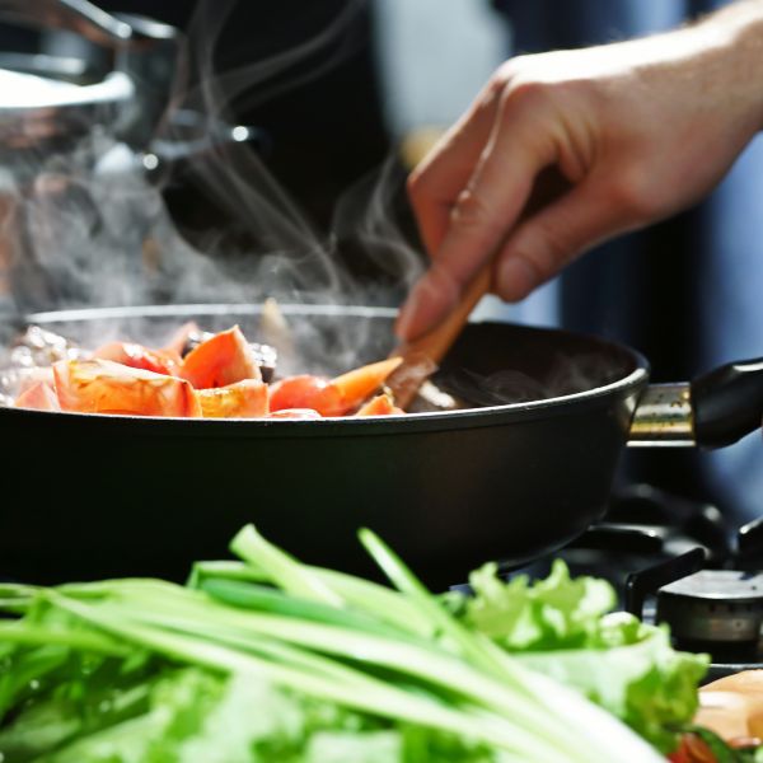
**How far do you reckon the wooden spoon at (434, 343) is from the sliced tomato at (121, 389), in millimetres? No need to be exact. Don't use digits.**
two hundred thirty millimetres

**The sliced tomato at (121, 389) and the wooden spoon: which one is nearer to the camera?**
the sliced tomato

